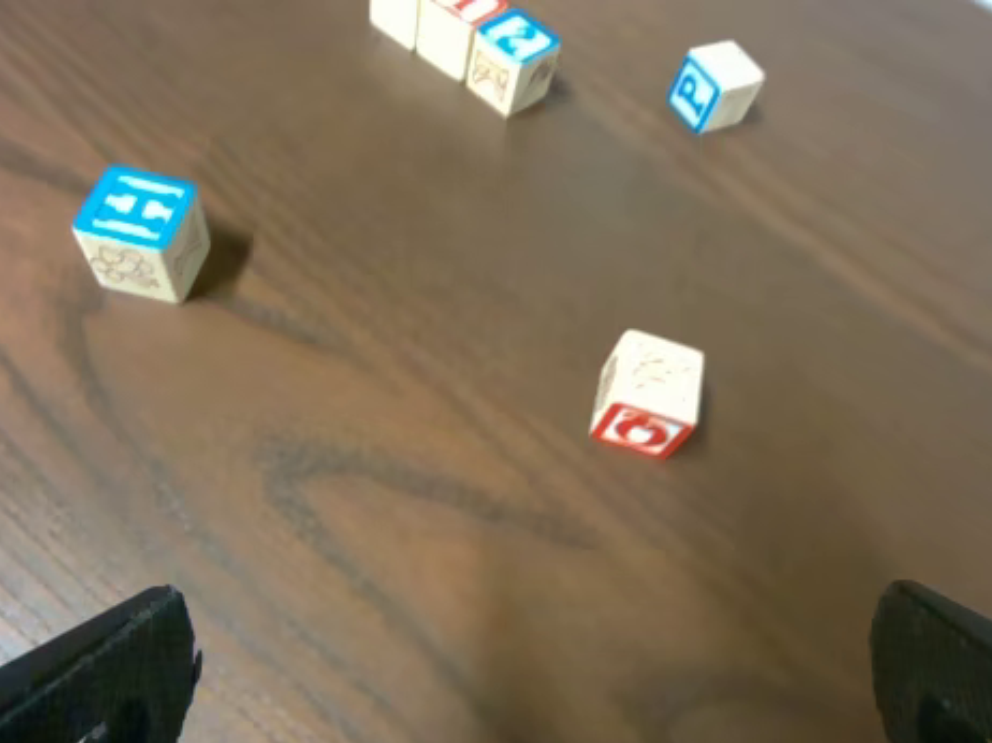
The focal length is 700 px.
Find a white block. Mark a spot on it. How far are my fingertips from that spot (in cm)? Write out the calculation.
Where the fingertips would meet: at (520, 639), depth ~ 9.5 cm
White block: at (516, 46), depth ~ 31.2 cm
Ahead = object depth - fingertip depth = 31.2 - 9.5 = 21.7 cm
Right of the fingertips ~ -0.2 cm
Down from the fingertips ~ -18.7 cm
Straight-line distance = sqrt(ahead**2 + right**2 + down**2) = sqrt(21.7**2 + (-0.2)**2 + (-18.7)**2) = 28.6 cm
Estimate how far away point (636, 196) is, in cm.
32.4
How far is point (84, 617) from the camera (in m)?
0.196
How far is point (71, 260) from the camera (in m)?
0.250
